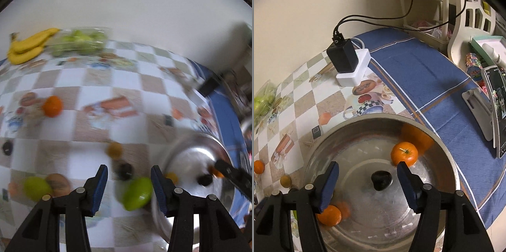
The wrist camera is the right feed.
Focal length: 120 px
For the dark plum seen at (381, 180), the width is 27 mm.
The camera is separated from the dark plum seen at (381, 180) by 147 mm.
